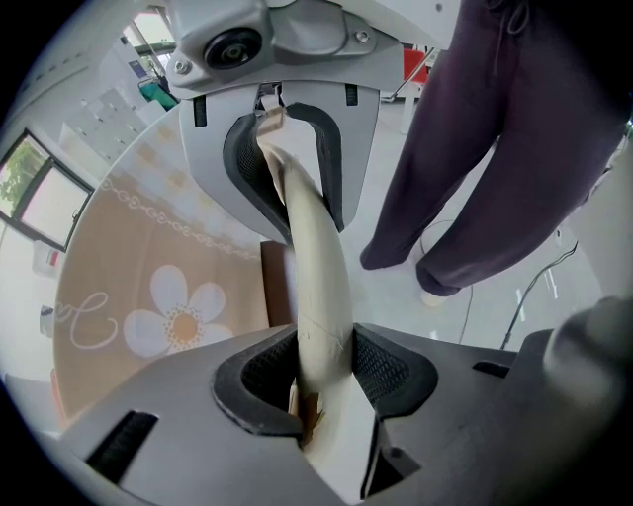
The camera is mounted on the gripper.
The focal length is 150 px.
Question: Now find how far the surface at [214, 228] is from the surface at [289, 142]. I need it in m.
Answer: 1.546 m

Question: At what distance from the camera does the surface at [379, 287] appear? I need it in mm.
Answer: 708 mm

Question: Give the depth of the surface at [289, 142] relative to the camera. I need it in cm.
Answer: 135.6 cm

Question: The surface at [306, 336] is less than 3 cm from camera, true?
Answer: nope

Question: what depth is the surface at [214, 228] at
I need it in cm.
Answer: 28.2 cm

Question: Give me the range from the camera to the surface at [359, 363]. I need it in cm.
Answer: 7.7 cm

